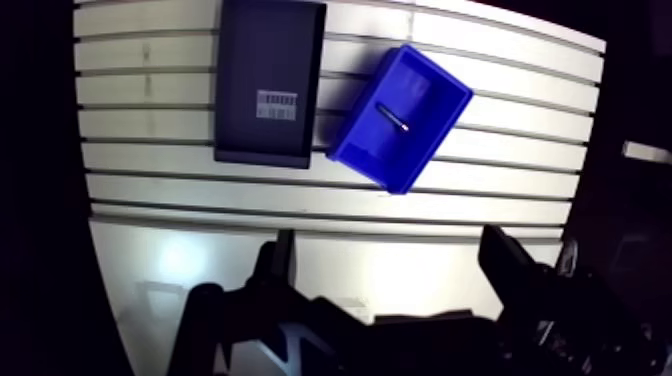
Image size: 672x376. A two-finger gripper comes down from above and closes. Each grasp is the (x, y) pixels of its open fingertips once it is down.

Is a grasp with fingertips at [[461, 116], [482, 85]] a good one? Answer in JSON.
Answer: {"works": false, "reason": "slips"}

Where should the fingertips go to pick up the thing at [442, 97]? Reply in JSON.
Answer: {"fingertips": [[363, 68], [391, 90]]}

